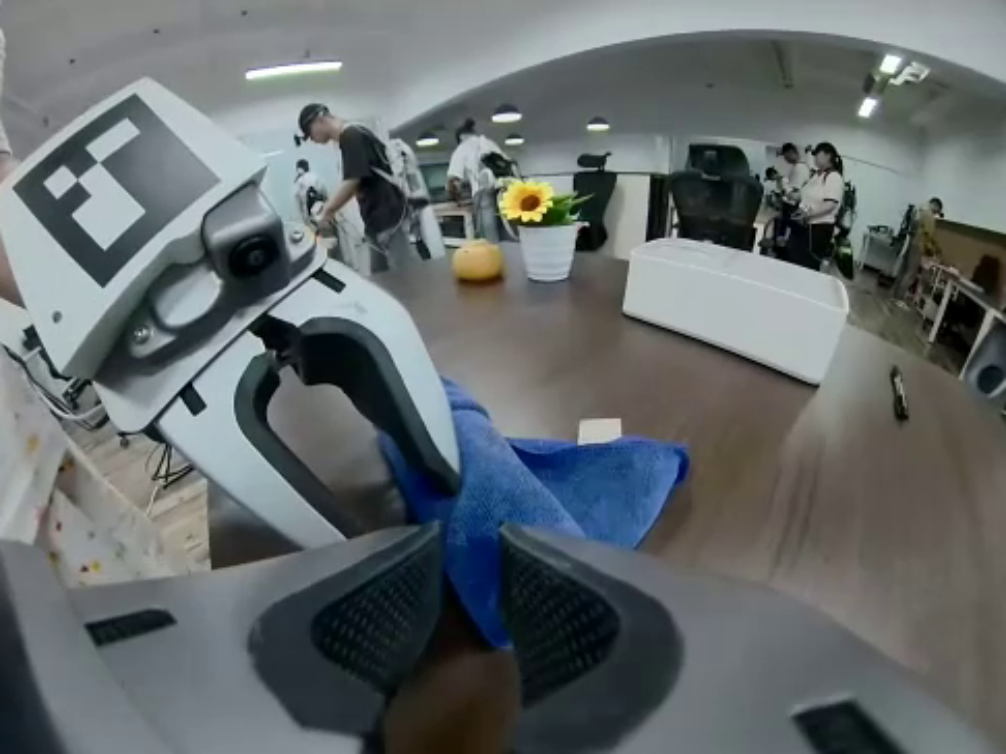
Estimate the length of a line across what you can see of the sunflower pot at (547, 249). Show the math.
True span ≈ 9.0 cm
Edges: (522, 251), (574, 251)
Span in the image = 574 - 522 = 52 px
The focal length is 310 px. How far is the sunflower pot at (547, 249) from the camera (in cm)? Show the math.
Depth = focal length · true span / span in the image = 310 · 9.0 / 52 = 53.7 cm
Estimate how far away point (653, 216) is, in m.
2.188
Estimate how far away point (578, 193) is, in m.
2.471
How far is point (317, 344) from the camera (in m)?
0.124
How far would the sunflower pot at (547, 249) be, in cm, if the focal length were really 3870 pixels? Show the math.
Depth = focal length · true span / span in the image = 3870 · 9.0 / 52 = 669.8 cm
